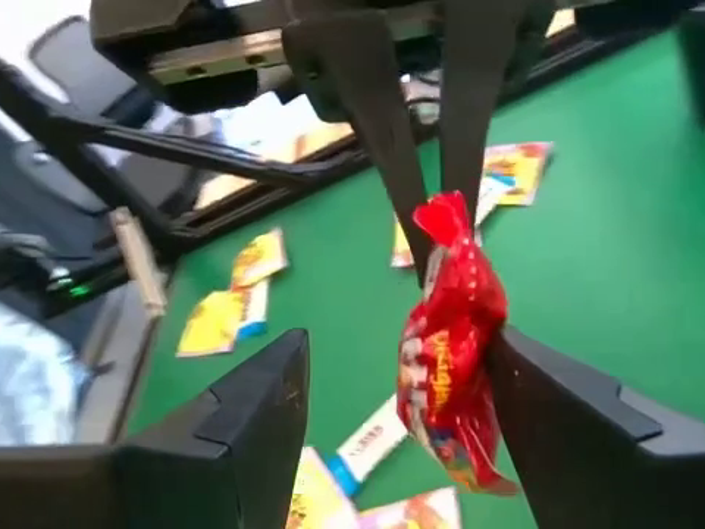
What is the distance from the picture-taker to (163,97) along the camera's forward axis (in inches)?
6.49

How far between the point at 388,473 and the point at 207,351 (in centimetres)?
26.5

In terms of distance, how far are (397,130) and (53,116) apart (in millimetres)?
546

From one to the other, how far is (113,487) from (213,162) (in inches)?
23.60

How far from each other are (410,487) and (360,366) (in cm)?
11.1

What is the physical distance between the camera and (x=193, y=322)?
1.850ft

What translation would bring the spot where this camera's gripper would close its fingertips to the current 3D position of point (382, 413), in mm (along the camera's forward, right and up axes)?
(241, 10, -91)

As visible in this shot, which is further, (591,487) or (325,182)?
(325,182)

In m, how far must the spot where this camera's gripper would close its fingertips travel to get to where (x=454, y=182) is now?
0.049

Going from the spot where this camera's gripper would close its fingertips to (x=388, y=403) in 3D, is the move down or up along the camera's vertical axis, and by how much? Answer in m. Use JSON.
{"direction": "down", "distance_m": 0.085}

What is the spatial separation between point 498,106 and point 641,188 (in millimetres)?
222

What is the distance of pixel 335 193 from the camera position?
0.602m

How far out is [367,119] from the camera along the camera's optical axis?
132 millimetres

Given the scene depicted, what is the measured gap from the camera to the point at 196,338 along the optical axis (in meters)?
0.538

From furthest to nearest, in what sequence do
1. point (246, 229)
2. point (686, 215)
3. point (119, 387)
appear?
point (246, 229) → point (119, 387) → point (686, 215)

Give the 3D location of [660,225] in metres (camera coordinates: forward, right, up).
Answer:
(0.348, 0.228, 0.029)

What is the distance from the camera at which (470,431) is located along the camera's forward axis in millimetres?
105

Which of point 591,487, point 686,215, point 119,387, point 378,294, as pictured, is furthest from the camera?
point 119,387

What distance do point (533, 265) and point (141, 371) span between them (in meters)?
0.445

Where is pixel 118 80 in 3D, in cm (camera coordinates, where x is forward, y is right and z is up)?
(259.7, -127.6, 100.4)

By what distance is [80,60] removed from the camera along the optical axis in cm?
261.6

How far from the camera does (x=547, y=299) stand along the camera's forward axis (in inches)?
13.91

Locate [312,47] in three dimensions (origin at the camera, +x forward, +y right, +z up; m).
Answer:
(0.126, -0.011, 0.057)

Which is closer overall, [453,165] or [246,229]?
[453,165]

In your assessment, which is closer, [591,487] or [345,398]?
[591,487]

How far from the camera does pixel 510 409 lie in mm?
91

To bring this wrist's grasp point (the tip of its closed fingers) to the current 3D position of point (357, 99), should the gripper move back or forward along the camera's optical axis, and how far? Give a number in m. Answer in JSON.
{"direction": "forward", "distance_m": 0.022}
